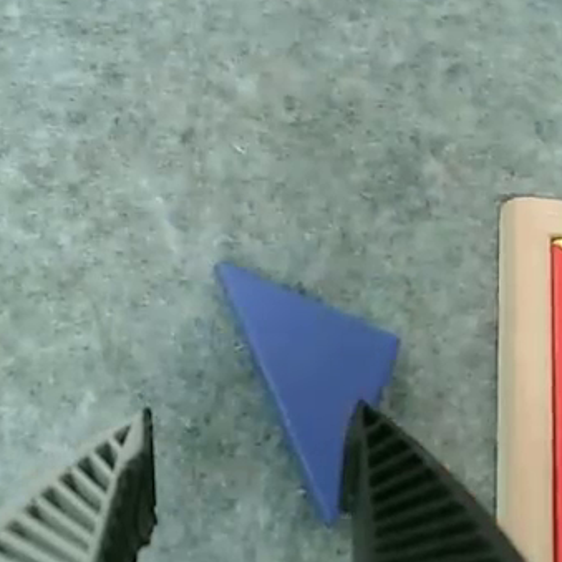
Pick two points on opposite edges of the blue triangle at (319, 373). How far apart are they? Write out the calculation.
Real size ≈ 3.3 cm
Endpoints: (274, 393), (397, 341)
Size in pixels = sqrt((397 - 274)^2 + (393 - 341)^2) = 134 px
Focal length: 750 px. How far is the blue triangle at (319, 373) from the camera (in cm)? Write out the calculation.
Distance from the camera = focal length * real size / size in pixels = 750 * 3.3 / 134 = 18.5 cm
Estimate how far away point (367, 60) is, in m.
0.21
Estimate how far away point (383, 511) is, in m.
0.10
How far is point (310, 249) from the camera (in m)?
0.19
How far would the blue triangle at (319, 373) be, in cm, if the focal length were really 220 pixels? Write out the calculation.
Distance from the camera = focal length * real size / size in pixels = 220 * 3.3 / 134 = 5.4 cm
